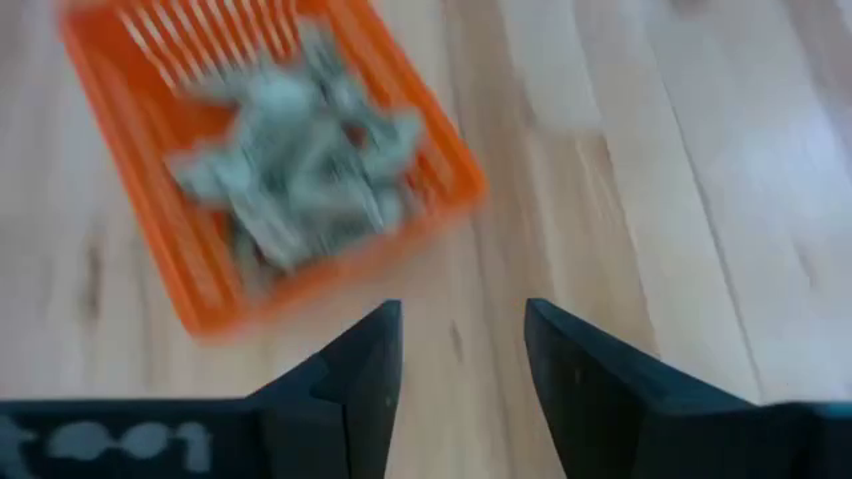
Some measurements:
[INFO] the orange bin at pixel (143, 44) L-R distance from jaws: 13.9 cm left
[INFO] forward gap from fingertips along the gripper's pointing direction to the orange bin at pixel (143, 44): 11.3 cm
